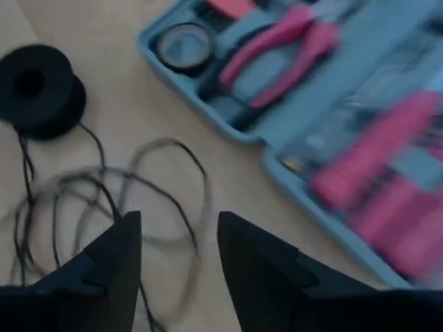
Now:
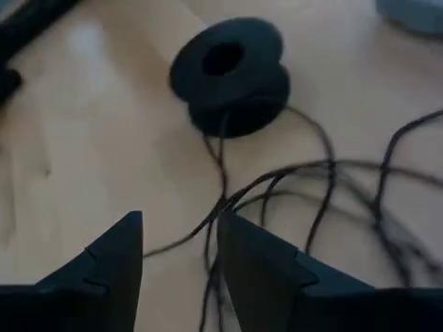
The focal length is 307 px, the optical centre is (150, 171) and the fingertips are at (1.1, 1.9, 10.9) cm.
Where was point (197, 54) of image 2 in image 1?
[9, 75]
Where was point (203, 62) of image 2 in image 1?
[14, 84]
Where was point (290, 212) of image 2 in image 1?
[73, 207]
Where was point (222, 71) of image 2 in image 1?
[29, 93]
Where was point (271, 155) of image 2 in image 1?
[66, 158]
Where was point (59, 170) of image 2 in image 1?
out of view
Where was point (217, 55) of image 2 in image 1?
[24, 80]
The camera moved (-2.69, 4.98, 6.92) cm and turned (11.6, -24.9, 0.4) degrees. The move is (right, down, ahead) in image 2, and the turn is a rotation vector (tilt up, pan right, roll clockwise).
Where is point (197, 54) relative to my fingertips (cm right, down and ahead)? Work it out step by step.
Match in image 1: (9, 75)
Lens distortion: small
Corrected for the turn = (9, 75) rotated by (-11.6, 24.9, -0.4) degrees = (154, 147)
Shift in y = 147 - 54 = 93 px
Pixels from centre = 147 - 171 = -24 px
Depth = (focal length × move down - pixels from centre × move ahead) / shift = (307 × 4.98 - (-24) × 6.92) / 93 = (1528.86 - (-166.08)) / 93 = 1694.94 / 93 = 18.2 cm
Right of the camera = (x - centre x) × depth / focal length = (197 - 150) × 18.2 / 307 = 2.8 cm
Down from the camera = (y - centre y) × depth / focal length = (54 - 171) × 18.2 / 307 = -6.9 cm
From the fingertips = (right, down, depth) - fingertips = (2.8, -6.9, 18.2) - (1.1, 1.9, 10.9) = (1.7, -8.8, 7.3) cm
If I closed now, would that point be between the fingertips? no
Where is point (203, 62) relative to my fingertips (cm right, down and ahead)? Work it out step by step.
Match in image 1: (14, 84)
Lens distortion: small
Corrected for the turn = (14, 84) rotated by (-11.6, 24.9, -0.4) degrees = (157, 154)
Shift in y = 154 - 62 = 92 px
Pixels from centre = 154 - 171 = -17 px
Depth = (focal length × move down - pixels from centre × move ahead) / shift = (307 × 4.98 - (-17) × 6.92) / 92 = (1528.86 - (-117.64)) / 92 = 1646.5 / 92 = 17.9 cm
Right of the camera = (x - centre x) × depth / focal length = (203 - 150) × 17.9 / 307 = 3.1 cm
Down from the camera = (y - centre y) × depth / focal length = (62 - 171) × 17.9 / 307 = -6.4 cm
From the fingertips = (right, down, depth) - fingertips = (3.1, -6.4, 17.9) - (1.1, 1.9, 10.9) = (2.0, -8.3, 7.0) cm
If I closed now, would that point be between the fingertips? no
